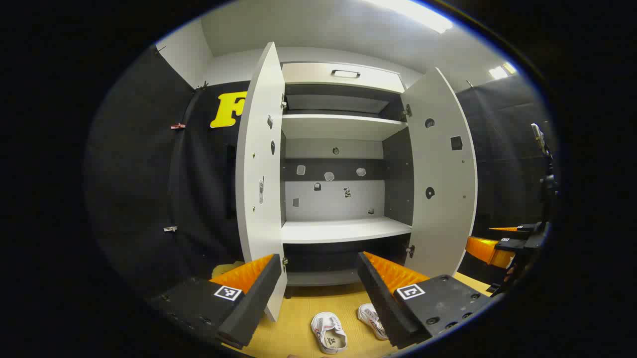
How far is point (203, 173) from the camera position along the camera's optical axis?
769 mm

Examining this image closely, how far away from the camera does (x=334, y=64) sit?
491mm

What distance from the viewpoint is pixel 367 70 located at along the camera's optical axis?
49.4 cm

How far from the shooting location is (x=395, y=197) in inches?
25.77

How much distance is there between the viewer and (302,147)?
0.760 meters

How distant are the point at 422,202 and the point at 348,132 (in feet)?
1.477

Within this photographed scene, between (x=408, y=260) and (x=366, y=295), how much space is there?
236mm

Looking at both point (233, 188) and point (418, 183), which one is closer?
point (418, 183)

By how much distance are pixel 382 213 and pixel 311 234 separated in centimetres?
44.0

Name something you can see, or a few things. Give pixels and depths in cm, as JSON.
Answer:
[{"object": "open shoe cabinet", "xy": [343, 229], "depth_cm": 55.6}]

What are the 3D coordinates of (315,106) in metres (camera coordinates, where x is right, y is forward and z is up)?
(-0.010, 0.701, 0.411)

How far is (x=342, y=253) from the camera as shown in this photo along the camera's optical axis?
2.251 ft

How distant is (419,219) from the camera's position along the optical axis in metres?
0.450

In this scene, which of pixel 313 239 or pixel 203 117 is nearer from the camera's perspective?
pixel 313 239

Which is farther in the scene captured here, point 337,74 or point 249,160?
point 337,74

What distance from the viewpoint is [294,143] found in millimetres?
759

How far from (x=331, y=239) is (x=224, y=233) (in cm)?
66.6

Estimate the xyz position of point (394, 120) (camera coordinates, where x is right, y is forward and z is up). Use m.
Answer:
(0.342, 0.605, 0.307)
